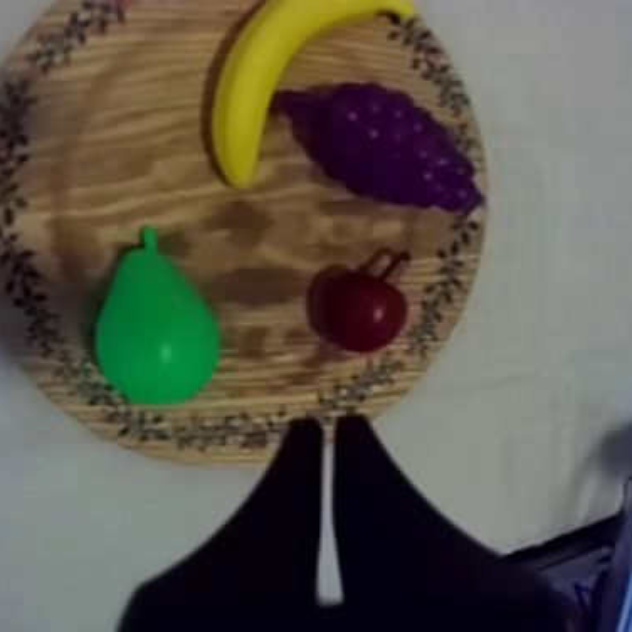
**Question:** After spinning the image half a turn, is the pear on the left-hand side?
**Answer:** no

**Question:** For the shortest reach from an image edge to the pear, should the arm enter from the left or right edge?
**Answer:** left

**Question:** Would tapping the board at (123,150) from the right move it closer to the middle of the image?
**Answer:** no

